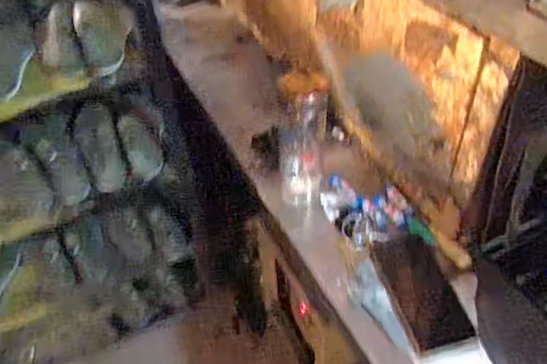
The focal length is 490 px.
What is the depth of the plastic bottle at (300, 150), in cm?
71.4
